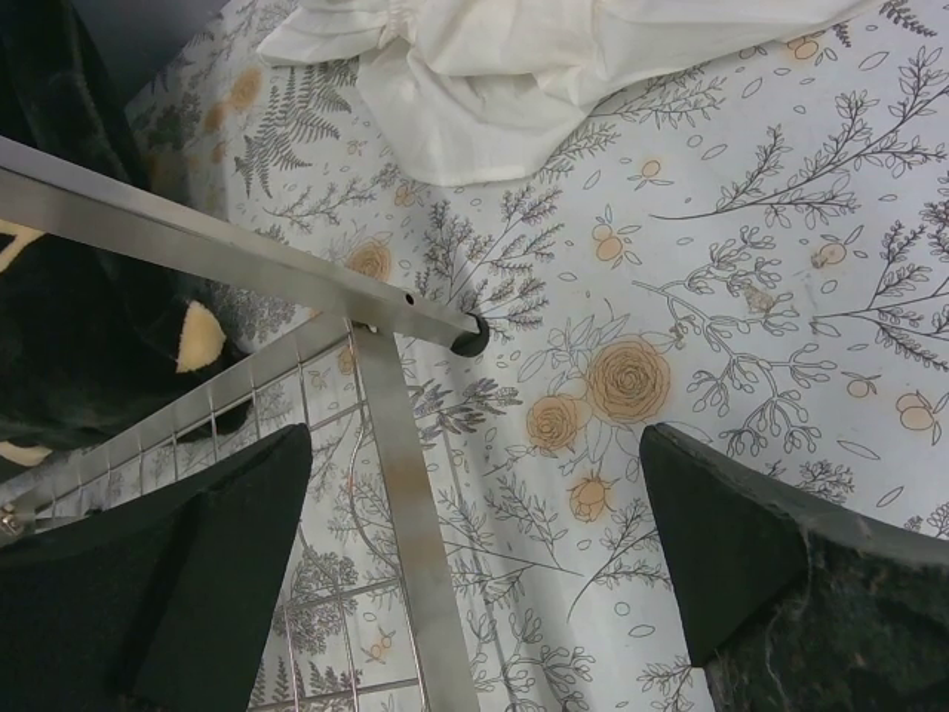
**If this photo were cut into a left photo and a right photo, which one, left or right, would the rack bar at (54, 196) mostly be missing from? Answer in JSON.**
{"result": "right"}

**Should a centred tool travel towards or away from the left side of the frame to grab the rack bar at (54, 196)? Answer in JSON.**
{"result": "towards"}

